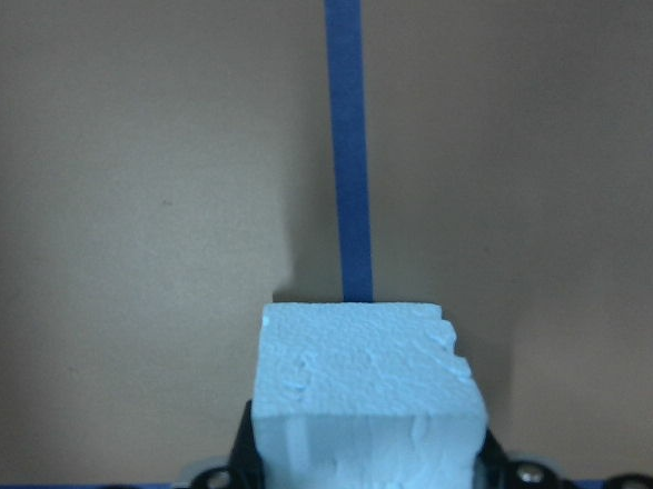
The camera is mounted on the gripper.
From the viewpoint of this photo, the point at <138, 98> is 15 centimetres away.
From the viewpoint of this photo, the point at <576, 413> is 18 centimetres away.
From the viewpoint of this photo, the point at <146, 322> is 18 centimetres away.
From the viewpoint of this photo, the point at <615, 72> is 14 centimetres away.
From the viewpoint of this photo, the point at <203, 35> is 15 centimetres away.
